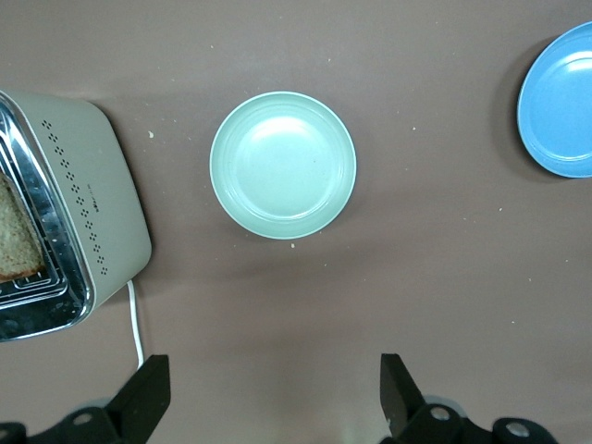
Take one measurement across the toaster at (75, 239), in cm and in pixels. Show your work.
Physical size ≈ 26.2 cm
Opposite edges: (75, 100), (75, 324)
Size in pixels = 324 − 100 = 224 px
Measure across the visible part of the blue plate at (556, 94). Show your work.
Physical size ≈ 16.9 cm
Opposite edges: (554, 41), (554, 172)
Size in pixels = 172 − 41 = 131 px
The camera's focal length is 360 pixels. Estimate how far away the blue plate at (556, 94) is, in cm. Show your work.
Depth = focal length × physical size / size in pixels = 360 × 16.9 / 131 = 46.4 cm
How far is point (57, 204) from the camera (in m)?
0.340
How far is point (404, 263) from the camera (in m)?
0.546
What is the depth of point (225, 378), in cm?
59.3
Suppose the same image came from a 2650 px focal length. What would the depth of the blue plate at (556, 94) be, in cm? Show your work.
Depth = focal length × physical size / size in pixels = 2650 × 16.9 / 131 = 341.9 cm
